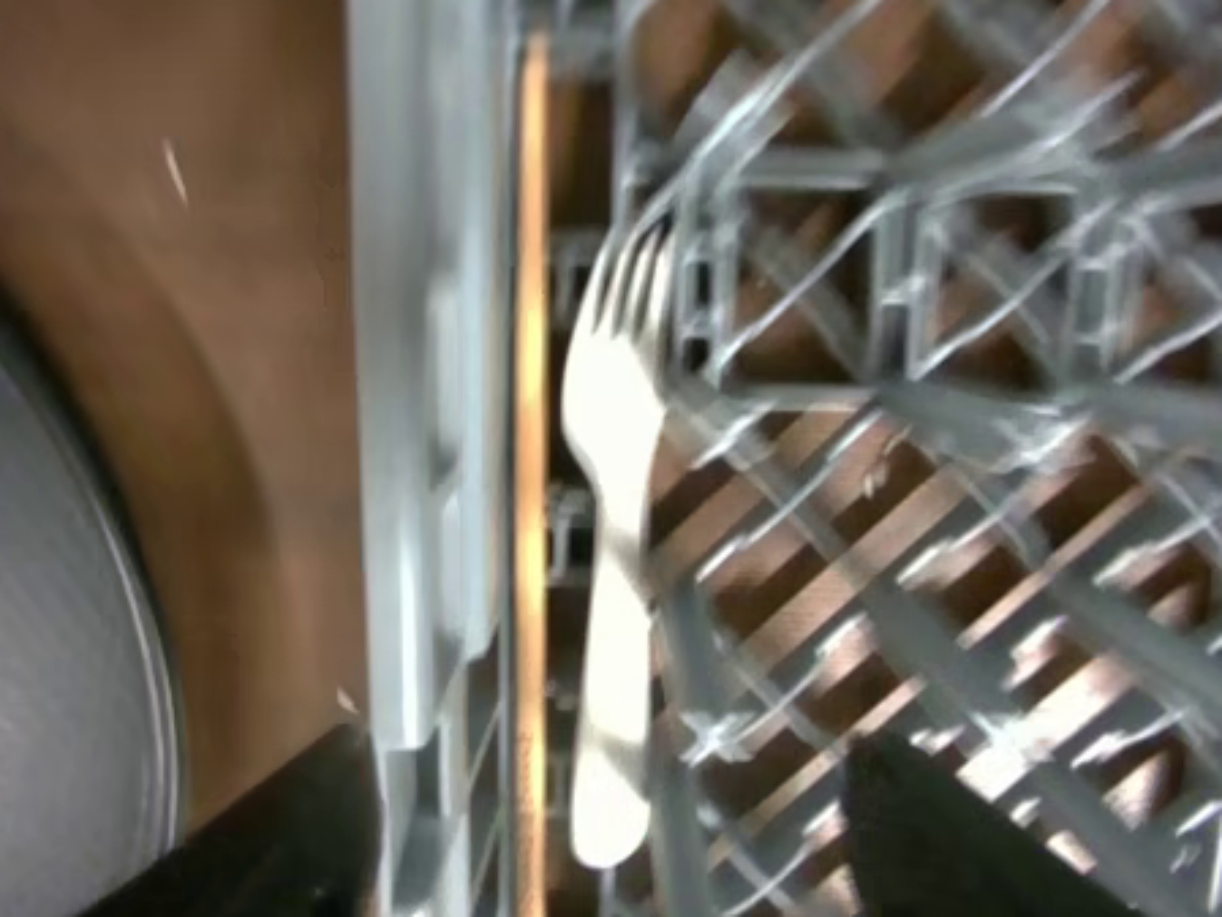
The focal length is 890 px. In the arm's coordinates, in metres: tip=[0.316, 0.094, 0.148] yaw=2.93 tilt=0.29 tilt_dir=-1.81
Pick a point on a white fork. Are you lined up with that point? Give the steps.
White fork: at (608, 507)
Going straight down, the gripper lands at: (610, 527)
Error right in the picture ~ -0.001 m
Error up in the picture ~ 0.005 m
Picture right, in the arm's axes = (cos(yaw), sin(yaw)) = (cos(2.93), sin(2.93)) = (-0.978, 0.210)
Picture up, in the arm's axes = (-sin(yaw), cos(yaw)) = (-0.210, -0.978)
Move = error right * picture right + error up * picture up = -0.001 * (-0.978, 0.210) + 0.005 * (-0.210, -0.978) = (0.000, -0.005) m
Target = tip + move = (0.316, 0.094) + (0.000, -0.005) = (0.316, 0.089) m
Distance to move = sqrt(0.000**2 + (-0.005)**2) = 0.005 m
Lined up (within 0.02 m)? 0.005 < 0.02, so yes
